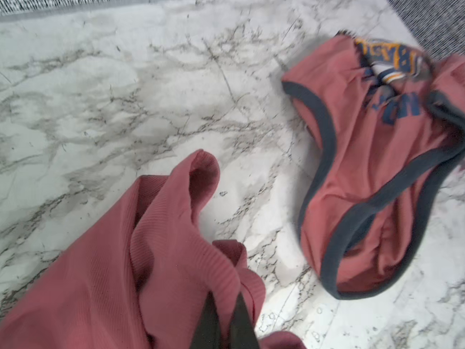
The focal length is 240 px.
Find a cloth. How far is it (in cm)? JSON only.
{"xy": [385, 105], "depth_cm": 27.4}
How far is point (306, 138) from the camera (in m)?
0.32
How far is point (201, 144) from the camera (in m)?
0.29
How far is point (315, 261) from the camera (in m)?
0.25
